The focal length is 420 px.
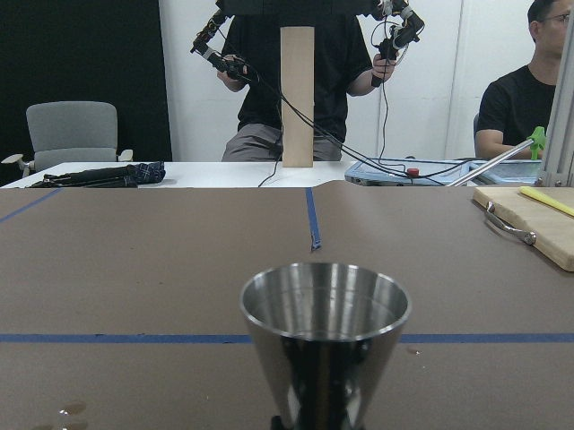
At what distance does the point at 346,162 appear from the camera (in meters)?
1.337

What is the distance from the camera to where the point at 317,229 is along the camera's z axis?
0.499 metres

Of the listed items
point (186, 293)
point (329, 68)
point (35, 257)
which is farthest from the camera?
point (329, 68)

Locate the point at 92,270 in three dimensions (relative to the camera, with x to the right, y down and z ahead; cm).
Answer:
(-18.9, 5.1, 40.5)

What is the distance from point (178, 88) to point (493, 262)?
2.285 metres

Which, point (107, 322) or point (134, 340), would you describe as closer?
point (134, 340)

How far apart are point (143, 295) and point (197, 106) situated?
87.50 inches

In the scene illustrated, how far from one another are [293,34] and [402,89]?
1.468 metres

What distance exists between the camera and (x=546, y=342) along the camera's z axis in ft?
0.956

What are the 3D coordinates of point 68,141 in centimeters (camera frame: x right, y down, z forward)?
(-116.2, -40.5, 221.0)

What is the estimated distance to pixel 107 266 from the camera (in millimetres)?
414

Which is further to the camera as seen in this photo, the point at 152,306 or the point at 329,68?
the point at 329,68

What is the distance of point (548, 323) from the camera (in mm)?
312

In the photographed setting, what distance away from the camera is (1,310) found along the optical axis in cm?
33.7

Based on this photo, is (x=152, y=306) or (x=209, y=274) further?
(x=209, y=274)

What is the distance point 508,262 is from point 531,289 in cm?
5.3

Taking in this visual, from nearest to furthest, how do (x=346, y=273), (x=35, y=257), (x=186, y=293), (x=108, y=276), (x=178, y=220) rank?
1. (x=346, y=273)
2. (x=186, y=293)
3. (x=108, y=276)
4. (x=35, y=257)
5. (x=178, y=220)

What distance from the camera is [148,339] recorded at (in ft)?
0.985

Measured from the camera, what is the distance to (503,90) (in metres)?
1.613

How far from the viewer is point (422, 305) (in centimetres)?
34.0

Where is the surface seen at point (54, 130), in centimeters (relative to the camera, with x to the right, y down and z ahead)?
(-122.0, -45.6, 217.7)

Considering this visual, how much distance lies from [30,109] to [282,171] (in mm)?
1631

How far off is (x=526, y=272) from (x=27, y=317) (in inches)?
17.08
